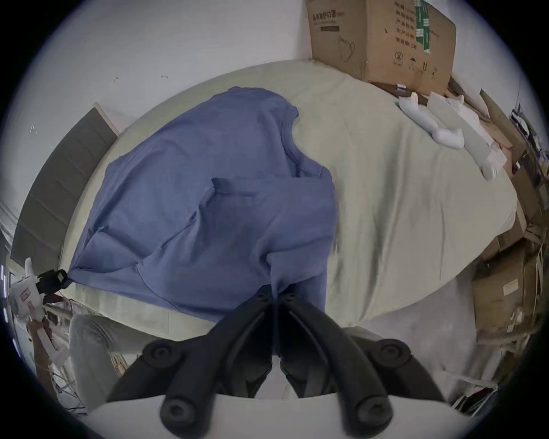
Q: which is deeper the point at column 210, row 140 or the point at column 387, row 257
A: the point at column 210, row 140
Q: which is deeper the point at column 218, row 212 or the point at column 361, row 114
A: the point at column 361, row 114
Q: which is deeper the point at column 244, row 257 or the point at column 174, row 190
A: the point at column 174, row 190
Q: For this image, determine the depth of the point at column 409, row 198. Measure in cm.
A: about 16 cm
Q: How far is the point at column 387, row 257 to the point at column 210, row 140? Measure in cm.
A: about 32 cm
